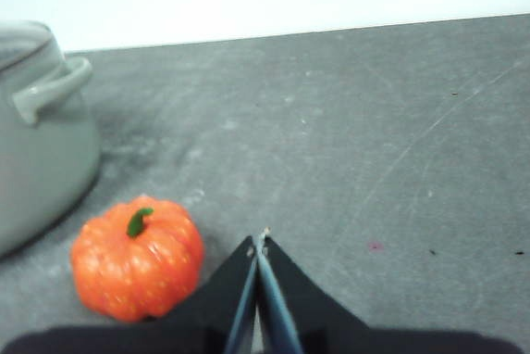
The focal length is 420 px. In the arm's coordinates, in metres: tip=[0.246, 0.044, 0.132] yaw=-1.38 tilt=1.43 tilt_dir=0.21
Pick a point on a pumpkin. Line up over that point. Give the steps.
Pumpkin: pixel (138, 260)
Where the gripper would land: below the picture
Offset right in the picture: about -0.079 m
Offset up in the picture: about 0.083 m
Picture right, in the arm's axes = (cos(yaw), sin(yaw)) = (cos(-1.38), sin(-1.38)) = (0.190, -0.982)
Picture up, in the arm's axes = (-sin(yaw), cos(yaw)) = (0.982, 0.190)
Move = offset right * picture right + offset up * picture up = -0.079 * (0.190, -0.982) + 0.083 * (0.982, 0.190) = (0.066, 0.093) m
Goal = tip + move = (0.246, 0.044) + (0.066, 0.093) = (0.312, 0.137) m
Distance to move = sqrt(0.066^2 + 0.093^2) = 0.114 m
Lined up to begin with (within 0.02 m)? 0.114 >= 0.02, so no
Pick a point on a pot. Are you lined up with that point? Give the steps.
Pot: pixel (10, 130)
Where the gripper would land: below the picture
Offset right in the picture: about -0.178 m
Offset up in the picture: about 0.167 m
Picture right, in the arm's axes = (cos(yaw), sin(yaw)) = (cos(-1.38), sin(-1.38)) = (0.190, -0.982)
Picture up, in the arm's axes = (-sin(yaw), cos(yaw)) = (0.982, 0.190)
Move = offset right * picture right + offset up * picture up = -0.178 * (0.190, -0.982) + 0.167 * (0.982, 0.190) = (0.130, 0.207) m
Goal = tip + move = (0.246, 0.044) + (0.130, 0.207) = (0.376, 0.251) m
Distance to move = sqrt(0.130^2 + 0.207^2) = 0.244 m
Lined up (within 0.02 m)? 0.244 >= 0.02, so no
